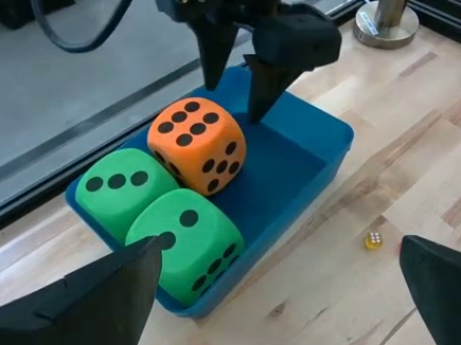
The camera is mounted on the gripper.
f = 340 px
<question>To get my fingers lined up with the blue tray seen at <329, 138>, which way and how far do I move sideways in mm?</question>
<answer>77 mm right.</answer>
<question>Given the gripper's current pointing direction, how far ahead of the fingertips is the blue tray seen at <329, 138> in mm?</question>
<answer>That'd be 291 mm.</answer>
